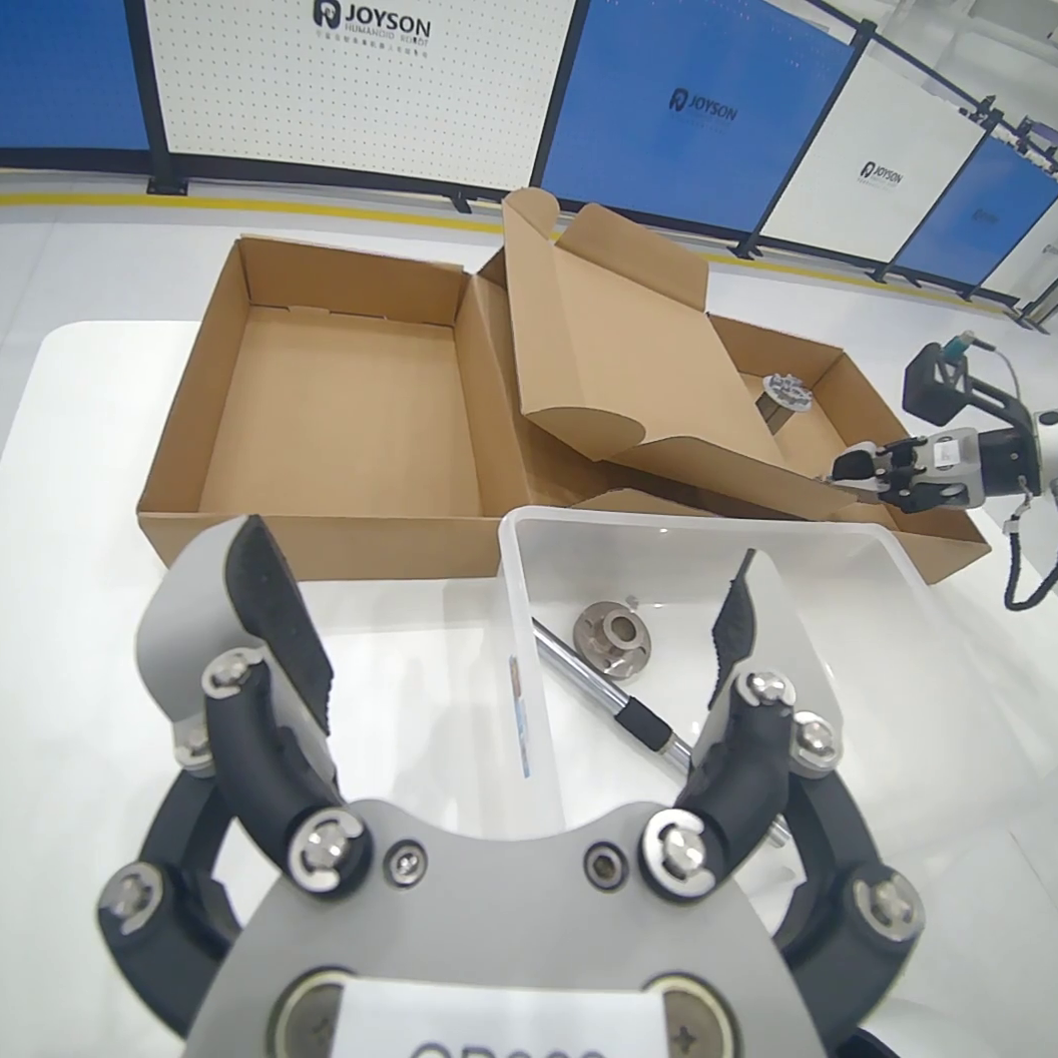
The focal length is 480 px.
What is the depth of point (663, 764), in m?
0.319
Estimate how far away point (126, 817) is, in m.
0.248
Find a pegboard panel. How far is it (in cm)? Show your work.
Pixel: (351, 91)
Opposite edges: (159, 106), (548, 106)
Span in the image = 548 - 159 = 389 px
Physical span ≈ 135.9 cm
Depth = focal length · physical span / span in the image = 480 · 135.9 / 389 = 167.7 cm
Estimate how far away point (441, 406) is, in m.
0.458
